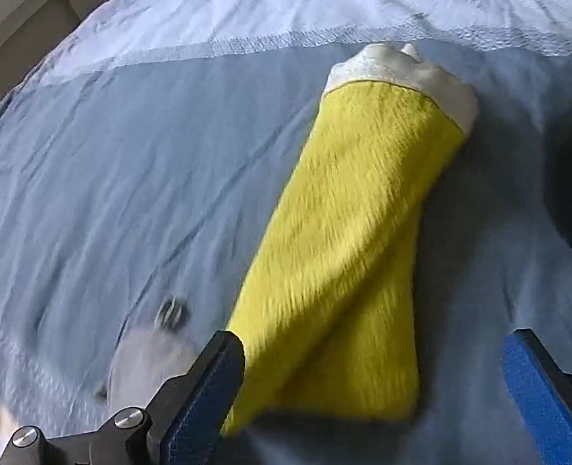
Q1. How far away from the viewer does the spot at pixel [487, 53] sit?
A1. 21.2cm or so.

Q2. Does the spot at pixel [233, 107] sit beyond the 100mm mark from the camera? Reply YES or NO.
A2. YES.

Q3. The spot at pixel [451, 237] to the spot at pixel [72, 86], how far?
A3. The distance is about 41.8cm.

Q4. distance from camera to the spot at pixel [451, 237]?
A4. 15.3cm, roughly.

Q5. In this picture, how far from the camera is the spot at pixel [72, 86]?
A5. Its depth is about 39.0cm.

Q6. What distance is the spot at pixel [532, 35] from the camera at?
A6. The spot at pixel [532, 35] sits about 21.3cm away.

